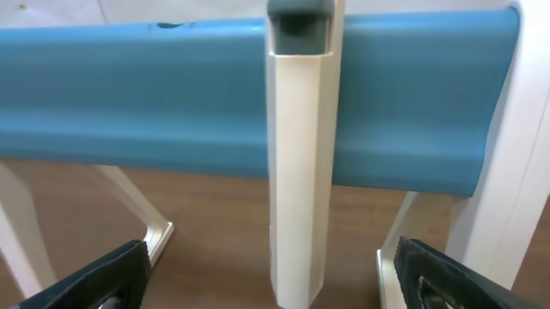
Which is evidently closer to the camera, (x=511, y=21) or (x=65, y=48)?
(x=511, y=21)

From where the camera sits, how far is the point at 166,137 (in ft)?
0.48

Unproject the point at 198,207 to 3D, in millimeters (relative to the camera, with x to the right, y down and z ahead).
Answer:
(-114, 77, 425)

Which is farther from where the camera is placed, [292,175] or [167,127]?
[167,127]

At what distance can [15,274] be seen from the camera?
0.21m

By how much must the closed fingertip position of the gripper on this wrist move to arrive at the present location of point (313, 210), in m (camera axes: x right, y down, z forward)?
(0.015, -0.013, 0.015)

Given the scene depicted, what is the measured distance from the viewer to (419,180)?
125mm

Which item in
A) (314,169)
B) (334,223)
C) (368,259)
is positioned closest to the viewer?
(314,169)

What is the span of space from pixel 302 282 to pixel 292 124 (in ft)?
0.24

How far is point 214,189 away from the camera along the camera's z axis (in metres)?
0.46

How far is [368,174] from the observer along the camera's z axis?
13.0 centimetres

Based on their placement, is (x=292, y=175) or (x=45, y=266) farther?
(x=45, y=266)

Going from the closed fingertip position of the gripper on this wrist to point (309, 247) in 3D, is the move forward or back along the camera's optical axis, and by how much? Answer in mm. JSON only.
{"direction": "forward", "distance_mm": 21}

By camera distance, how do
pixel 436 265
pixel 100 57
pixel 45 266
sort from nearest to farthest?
pixel 436 265, pixel 100 57, pixel 45 266

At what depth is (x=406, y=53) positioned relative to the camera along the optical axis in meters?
0.10

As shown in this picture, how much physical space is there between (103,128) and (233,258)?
0.808 ft

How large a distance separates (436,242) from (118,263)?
368mm

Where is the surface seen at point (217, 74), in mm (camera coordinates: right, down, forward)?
(-25, -36, 124)

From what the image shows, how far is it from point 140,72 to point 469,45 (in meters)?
0.14

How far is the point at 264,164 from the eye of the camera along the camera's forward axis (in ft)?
0.46

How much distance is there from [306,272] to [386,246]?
0.671 ft

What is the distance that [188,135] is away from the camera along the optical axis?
14.3 cm

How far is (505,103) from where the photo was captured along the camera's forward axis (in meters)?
0.10

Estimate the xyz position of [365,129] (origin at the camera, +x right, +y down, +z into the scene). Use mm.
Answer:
(40, -12, 122)

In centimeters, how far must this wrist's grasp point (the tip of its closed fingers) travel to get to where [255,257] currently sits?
26.8

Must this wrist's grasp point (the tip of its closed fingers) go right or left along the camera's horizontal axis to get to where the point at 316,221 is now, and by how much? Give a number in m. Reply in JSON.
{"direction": "right", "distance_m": 0.017}

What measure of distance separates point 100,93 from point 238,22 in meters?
0.08
